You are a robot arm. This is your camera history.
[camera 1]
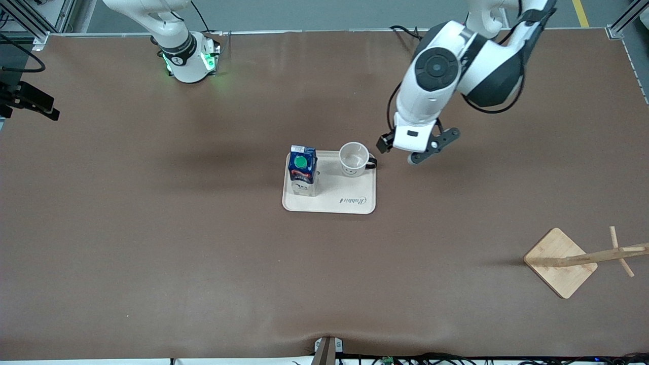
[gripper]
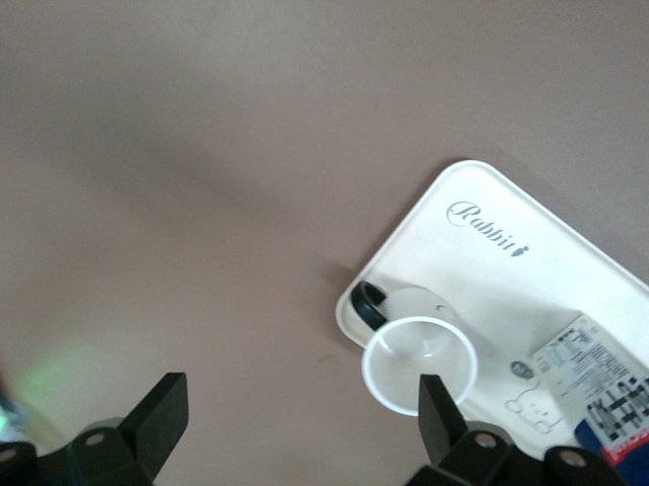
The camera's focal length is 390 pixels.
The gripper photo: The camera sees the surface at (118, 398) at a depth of 0.489 meters.
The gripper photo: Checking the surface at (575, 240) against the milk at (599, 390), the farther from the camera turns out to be the surface at (575, 240).
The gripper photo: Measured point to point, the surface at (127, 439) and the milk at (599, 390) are 0.348 meters apart.
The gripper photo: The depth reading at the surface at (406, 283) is 0.405 meters.
